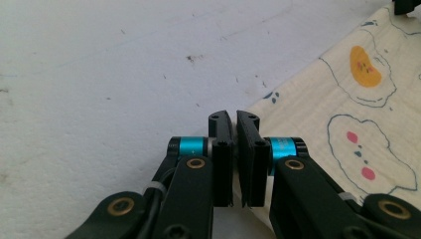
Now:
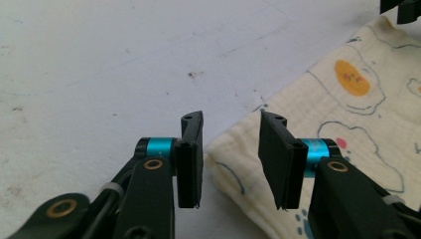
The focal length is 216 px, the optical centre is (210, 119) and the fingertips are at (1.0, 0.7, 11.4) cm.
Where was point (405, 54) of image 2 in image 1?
[417, 42]
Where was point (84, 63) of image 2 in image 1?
[76, 43]
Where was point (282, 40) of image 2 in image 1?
[286, 24]
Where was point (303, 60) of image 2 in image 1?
[308, 45]
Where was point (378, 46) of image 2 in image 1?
[392, 32]
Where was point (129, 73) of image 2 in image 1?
[124, 55]
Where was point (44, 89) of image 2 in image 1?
[32, 69]
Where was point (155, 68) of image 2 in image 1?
[152, 50]
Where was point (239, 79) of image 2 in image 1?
[241, 63]
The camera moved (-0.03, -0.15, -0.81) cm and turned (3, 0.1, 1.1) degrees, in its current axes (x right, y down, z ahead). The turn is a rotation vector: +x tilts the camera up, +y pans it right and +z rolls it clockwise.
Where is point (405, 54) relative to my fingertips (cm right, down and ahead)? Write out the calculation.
In image 1: (417, 42)
Lens distortion: small
Corrected for the turn = (417, 42) rotated by (-3, -0.1, -1.1) degrees = (411, 51)
Parallax in x = 411 - 405 = 6 px, too small to triangulate
Estimated depth ≈ 24.1 cm
Right of the camera ≈ 21.9 cm
Down from the camera ≈ -7.3 cm
From the fingertips = (right, down, depth) - fingertips = (21.9, -7.3, 24.1) - (1.0, 0.7, 11.4) = (20.9, -8.0, 12.7) cm
Would closing now pinch that exact spot? no
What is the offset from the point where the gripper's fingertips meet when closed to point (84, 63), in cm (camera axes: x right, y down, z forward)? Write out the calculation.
In image 1: (76, 43)
Lens distortion: small
Corrected for the turn = (76, 43) rotated by (-3, -0.1, -1.1) degrees = (76, 58)
Parallax in x = 76 - 84 = -8 px, too small to triangulate
Estimated depth ≈ 16.4 cm
Right of the camera = (x - centre x) × depth / focal length = (84 - 210) × 16.4 / 216 = -9.6 cm
Down from the camera = (y - centre y) × depth / focal length = (63 - 119) × 16.4 / 216 = -4.3 cm
From the fingertips = (right, down, depth) - fingertips = (-9.6, -4.3, 16.4) - (1.0, 0.7, 11.4) = (-10.6, -5.0, 5.0) cm
Would closing now pinch that exact spot? no
